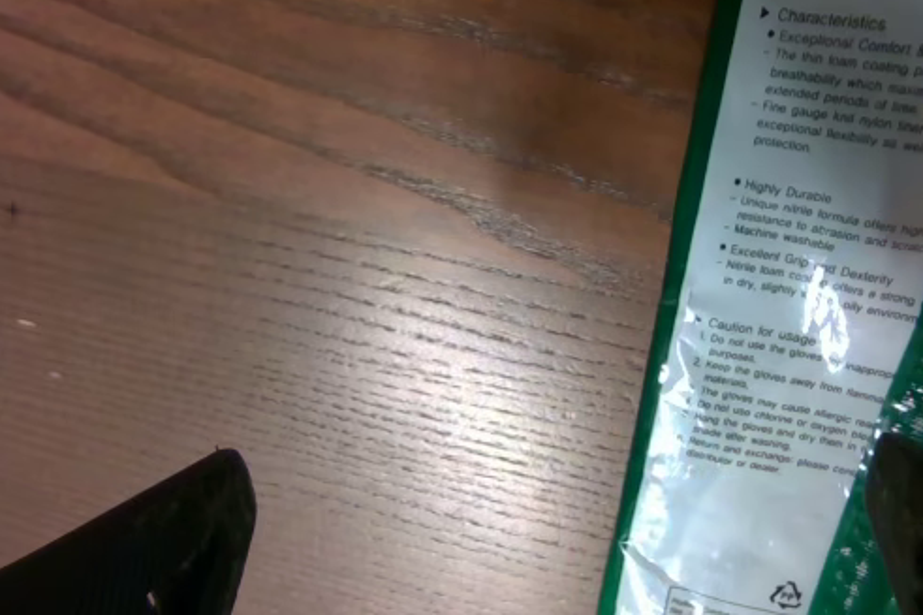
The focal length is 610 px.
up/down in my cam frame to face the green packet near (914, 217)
Up.

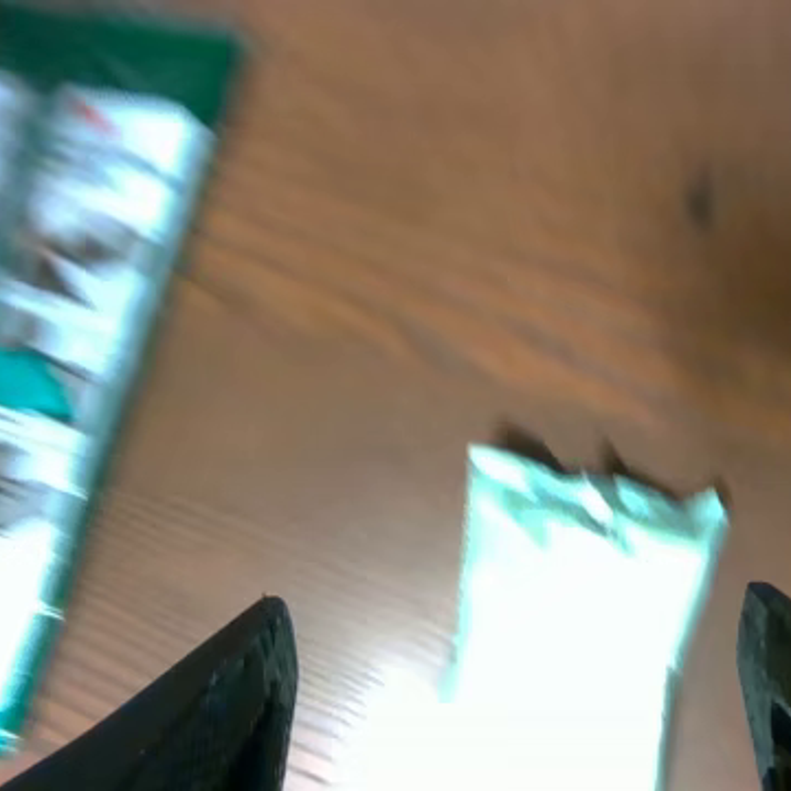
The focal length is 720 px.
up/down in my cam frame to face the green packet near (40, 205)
Up.

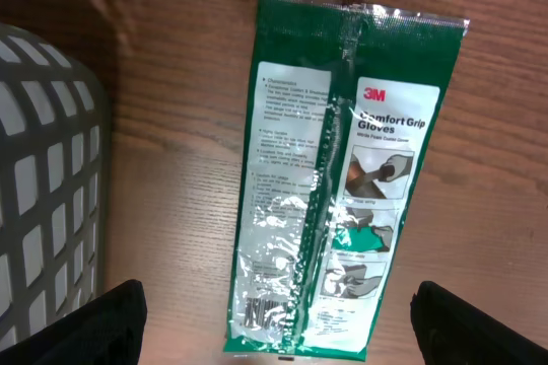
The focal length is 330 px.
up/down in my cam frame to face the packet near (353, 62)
Up.

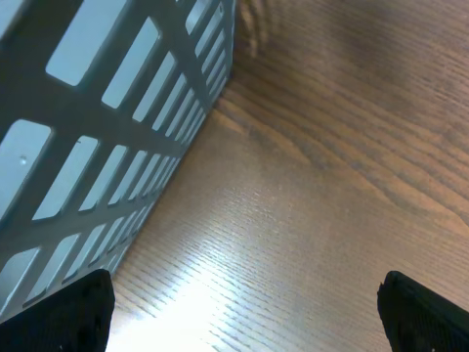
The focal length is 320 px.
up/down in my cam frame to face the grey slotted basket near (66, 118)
Up.

